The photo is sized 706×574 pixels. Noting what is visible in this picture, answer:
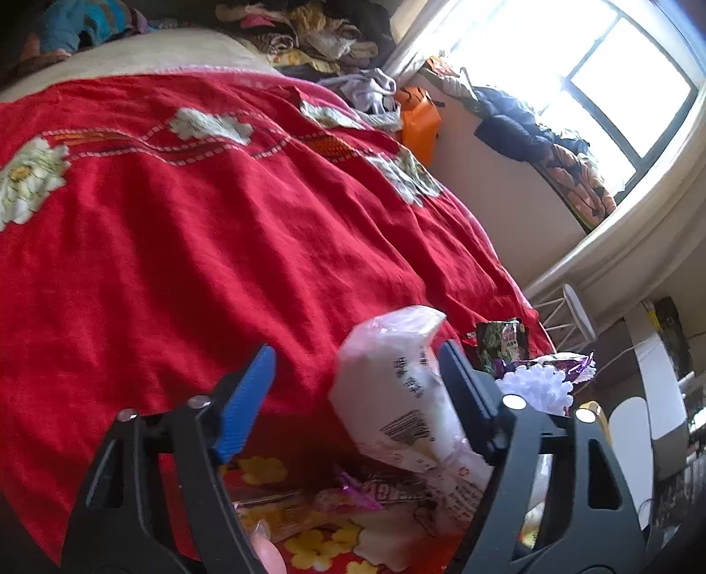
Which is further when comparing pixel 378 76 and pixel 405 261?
pixel 378 76

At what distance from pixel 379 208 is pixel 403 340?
0.663 ft

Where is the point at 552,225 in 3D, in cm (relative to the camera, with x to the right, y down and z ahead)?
(107.7, -30.0, 115.2)

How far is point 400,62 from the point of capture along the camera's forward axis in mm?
1216

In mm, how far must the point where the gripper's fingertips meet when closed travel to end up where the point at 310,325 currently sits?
27

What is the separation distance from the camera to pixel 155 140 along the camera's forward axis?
191 mm

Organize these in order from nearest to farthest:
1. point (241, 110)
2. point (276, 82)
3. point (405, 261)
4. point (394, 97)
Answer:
point (405, 261)
point (241, 110)
point (276, 82)
point (394, 97)

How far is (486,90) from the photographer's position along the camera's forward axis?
1.210 metres

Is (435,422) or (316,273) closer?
(435,422)

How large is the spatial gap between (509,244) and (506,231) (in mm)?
79

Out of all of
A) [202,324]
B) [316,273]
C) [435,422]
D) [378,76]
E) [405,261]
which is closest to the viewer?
[435,422]

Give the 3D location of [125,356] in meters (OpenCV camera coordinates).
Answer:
(-0.110, 0.037, 0.093)

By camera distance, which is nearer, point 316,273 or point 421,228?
point 316,273

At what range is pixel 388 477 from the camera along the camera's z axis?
113 millimetres

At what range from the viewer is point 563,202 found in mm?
1068

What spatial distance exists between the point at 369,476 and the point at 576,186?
1.562m

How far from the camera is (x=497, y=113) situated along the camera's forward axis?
44.95 inches

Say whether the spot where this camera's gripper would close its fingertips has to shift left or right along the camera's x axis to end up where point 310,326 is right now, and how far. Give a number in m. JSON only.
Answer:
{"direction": "left", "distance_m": 0.022}

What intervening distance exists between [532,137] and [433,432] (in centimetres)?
153.1

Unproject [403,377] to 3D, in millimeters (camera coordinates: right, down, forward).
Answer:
(19, 35, 95)

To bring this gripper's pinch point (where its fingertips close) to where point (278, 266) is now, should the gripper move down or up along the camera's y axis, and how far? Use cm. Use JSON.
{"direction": "up", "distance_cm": 4.3}

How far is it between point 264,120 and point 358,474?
36.1 cm

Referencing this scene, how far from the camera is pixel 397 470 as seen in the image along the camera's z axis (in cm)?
11.5

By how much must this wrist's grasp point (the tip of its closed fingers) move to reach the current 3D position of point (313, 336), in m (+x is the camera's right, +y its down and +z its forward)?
(-0.020, -0.006, 0.007)

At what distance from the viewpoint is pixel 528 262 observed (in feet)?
4.323

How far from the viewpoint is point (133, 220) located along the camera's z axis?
0.446 ft

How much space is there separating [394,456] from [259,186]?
19.9 cm
